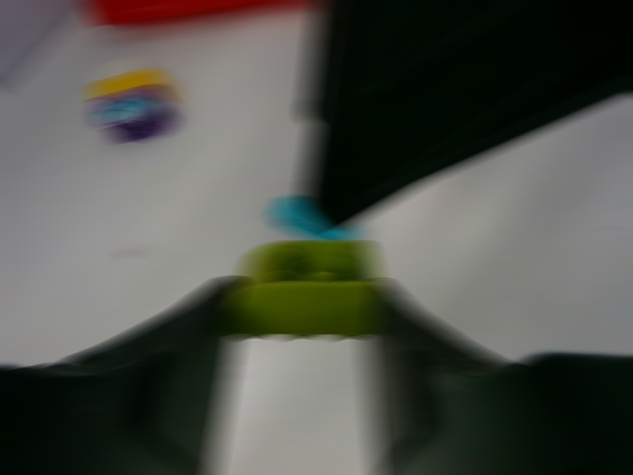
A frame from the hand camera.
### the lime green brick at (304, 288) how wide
4.2cm

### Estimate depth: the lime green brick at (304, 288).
11.5cm

